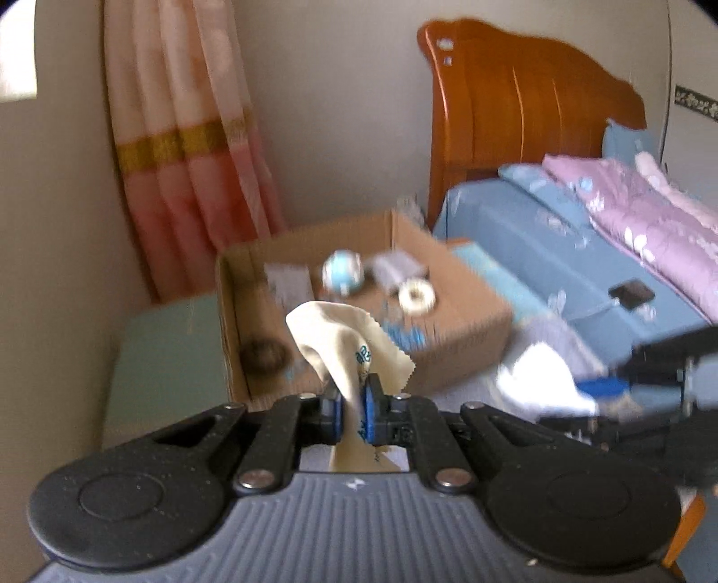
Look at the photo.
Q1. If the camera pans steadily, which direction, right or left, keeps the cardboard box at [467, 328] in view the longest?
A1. right

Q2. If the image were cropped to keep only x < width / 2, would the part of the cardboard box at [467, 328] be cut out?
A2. yes

